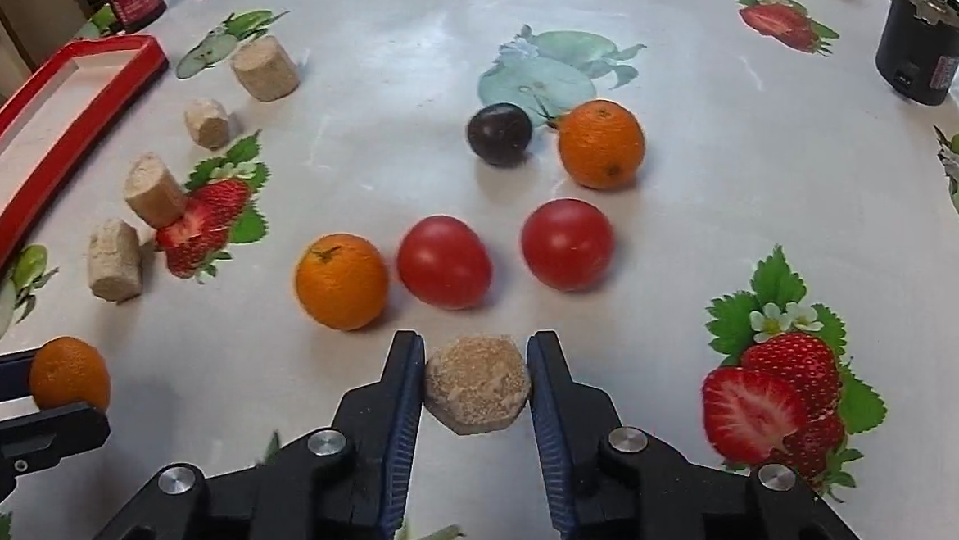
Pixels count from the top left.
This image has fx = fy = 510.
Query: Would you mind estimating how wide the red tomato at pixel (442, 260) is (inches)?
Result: 1.3 in
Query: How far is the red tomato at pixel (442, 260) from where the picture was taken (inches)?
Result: 6.6 in
